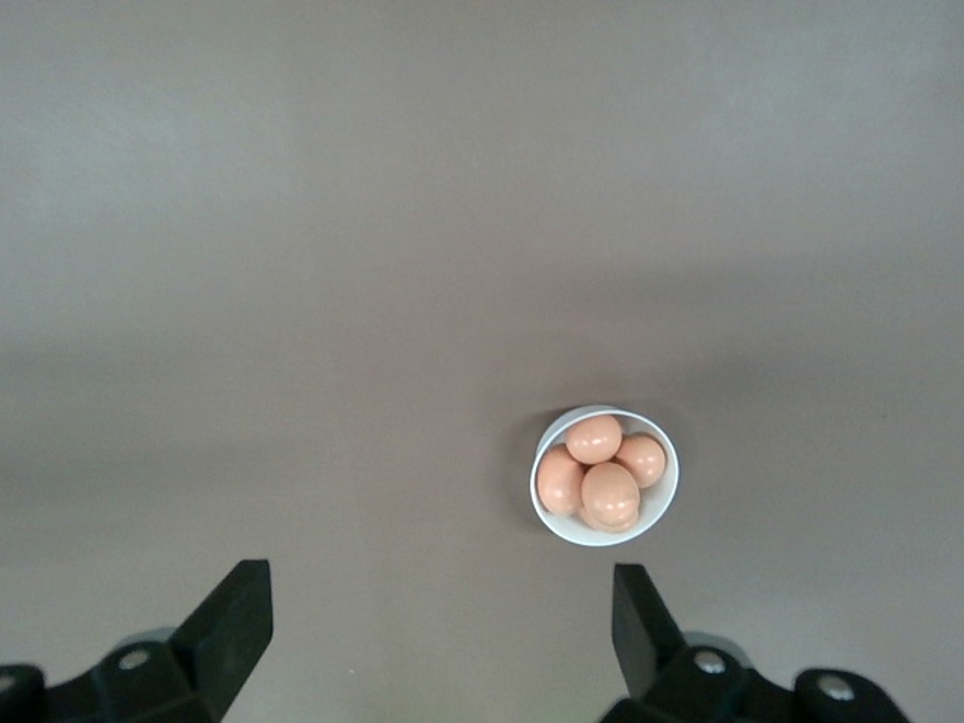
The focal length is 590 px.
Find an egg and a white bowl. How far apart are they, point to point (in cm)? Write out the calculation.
Egg: at (594, 437), depth ≈ 44.0 cm
White bowl: at (570, 527), depth ≈ 46.8 cm
Gap across the image ≈ 7.7 cm
Depth gap = 46.8 − 44.0 = 2.8 cm
Total distance = √(gap across the image² + depth gap²) = √(7.7² + 2.8²) = 8.2 cm
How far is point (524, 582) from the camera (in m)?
0.529
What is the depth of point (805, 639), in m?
0.570
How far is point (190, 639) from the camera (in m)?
0.113
